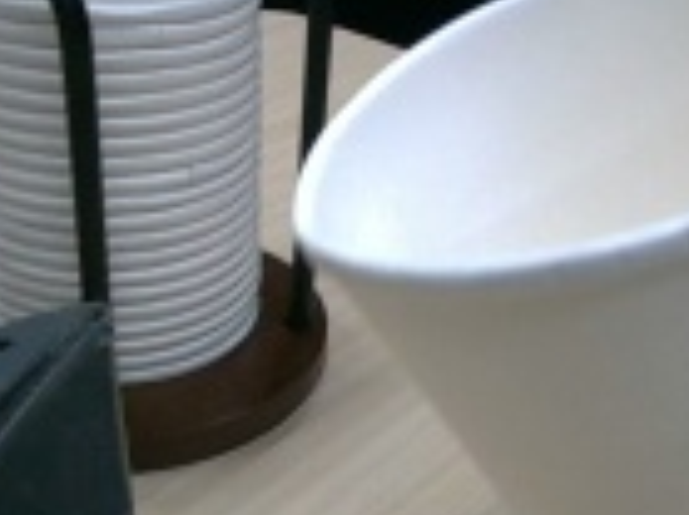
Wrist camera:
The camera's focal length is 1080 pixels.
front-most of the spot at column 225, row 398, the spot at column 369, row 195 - The spot at column 369, row 195
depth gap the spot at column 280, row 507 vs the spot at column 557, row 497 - 15cm
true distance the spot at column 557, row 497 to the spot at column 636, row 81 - 6cm
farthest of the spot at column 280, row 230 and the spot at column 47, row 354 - The spot at column 280, row 230
